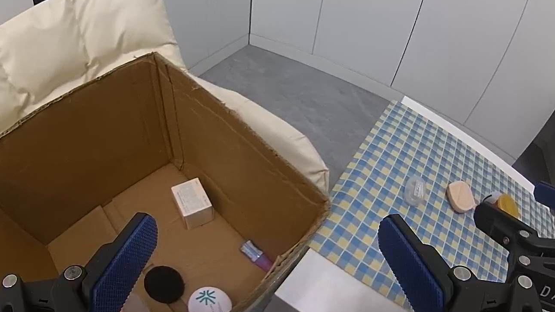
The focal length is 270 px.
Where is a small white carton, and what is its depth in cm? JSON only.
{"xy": [193, 203], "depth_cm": 34.5}
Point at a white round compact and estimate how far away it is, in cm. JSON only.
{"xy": [209, 306], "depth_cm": 28.1}
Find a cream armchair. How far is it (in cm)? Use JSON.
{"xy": [66, 43], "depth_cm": 35.1}
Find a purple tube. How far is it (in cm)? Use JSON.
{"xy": [257, 254], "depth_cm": 34.5}
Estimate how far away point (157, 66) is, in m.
0.31
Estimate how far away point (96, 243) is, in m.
0.32
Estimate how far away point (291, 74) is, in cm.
141.2
